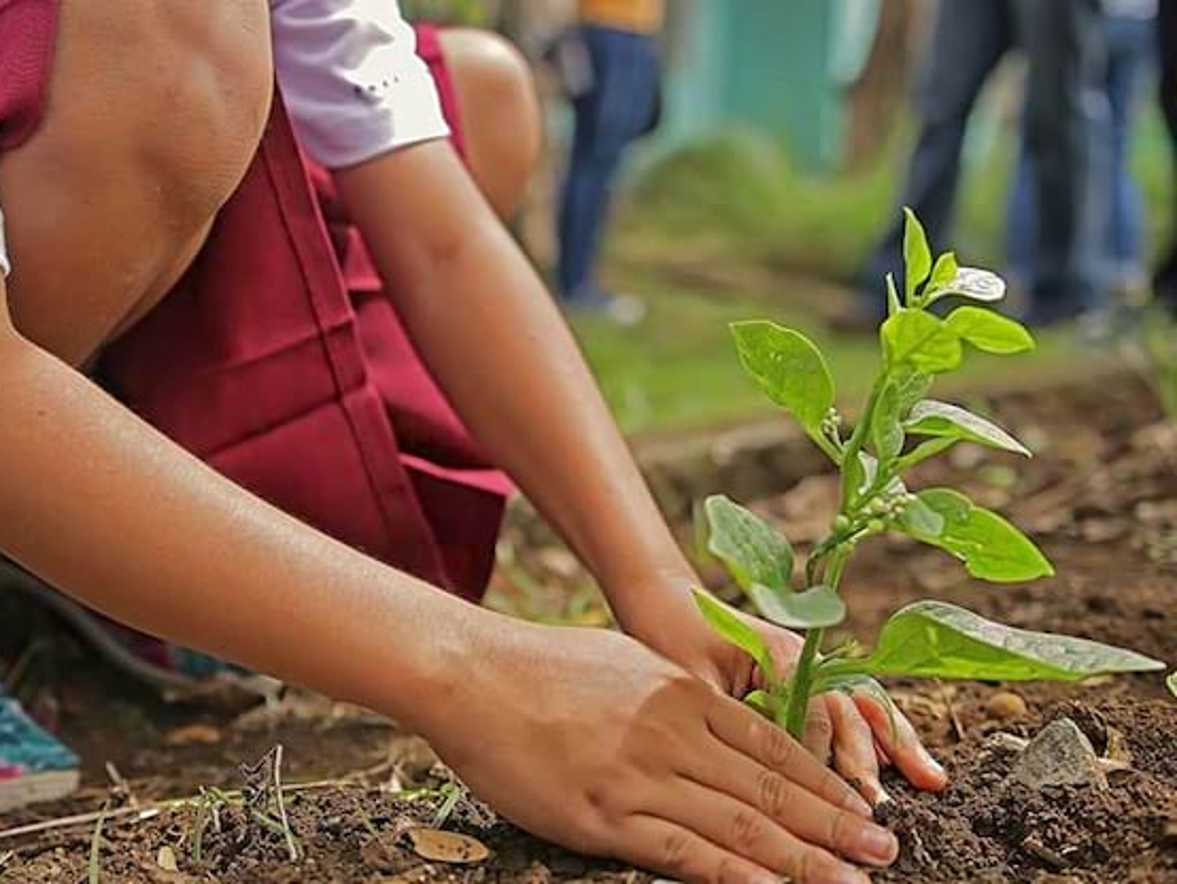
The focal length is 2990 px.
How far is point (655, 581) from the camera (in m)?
1.020
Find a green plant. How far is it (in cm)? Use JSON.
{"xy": [893, 504], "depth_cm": 86.4}
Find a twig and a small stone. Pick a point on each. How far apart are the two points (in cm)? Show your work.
Twig: at (126, 812), depth ≈ 101.0 cm
Small stone: at (1059, 759), depth ≈ 93.6 cm
Difference across the image ≈ 30.2 cm
Depth difference = 101.0 - 93.6 = 7.4 cm
Total distance = √(difference across the image² + depth difference²) = √(30.2² + 7.4²) = 31.1 cm
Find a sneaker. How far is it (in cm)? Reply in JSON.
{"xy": [115, 638], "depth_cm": 124.8}
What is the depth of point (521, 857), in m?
0.903
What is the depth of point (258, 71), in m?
1.008
